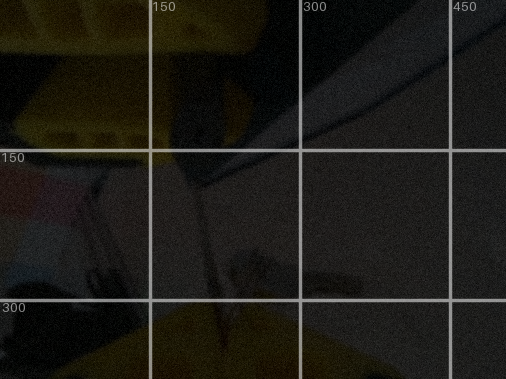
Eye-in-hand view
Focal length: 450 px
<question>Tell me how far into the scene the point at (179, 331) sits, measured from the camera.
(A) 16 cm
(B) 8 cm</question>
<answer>B</answer>
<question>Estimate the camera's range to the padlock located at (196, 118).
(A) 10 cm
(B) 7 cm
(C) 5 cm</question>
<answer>A</answer>
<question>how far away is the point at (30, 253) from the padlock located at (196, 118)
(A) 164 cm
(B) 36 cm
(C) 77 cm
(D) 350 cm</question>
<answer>C</answer>
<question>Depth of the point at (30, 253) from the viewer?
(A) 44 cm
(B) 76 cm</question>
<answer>B</answer>
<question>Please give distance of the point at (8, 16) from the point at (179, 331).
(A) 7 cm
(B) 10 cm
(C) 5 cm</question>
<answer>A</answer>
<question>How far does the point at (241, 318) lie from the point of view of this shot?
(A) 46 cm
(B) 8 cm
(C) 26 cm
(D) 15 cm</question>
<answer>B</answer>
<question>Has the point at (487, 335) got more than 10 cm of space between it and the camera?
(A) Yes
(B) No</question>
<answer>A</answer>
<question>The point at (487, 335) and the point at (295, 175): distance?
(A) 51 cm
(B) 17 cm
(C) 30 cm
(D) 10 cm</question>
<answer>B</answer>
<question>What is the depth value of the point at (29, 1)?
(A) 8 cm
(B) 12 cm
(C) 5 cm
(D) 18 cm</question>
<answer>A</answer>
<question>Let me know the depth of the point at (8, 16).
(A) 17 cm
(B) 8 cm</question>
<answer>B</answer>
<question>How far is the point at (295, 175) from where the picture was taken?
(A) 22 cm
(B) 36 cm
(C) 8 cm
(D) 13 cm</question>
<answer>B</answer>
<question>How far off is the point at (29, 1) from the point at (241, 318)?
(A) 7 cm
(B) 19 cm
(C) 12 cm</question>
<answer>A</answer>
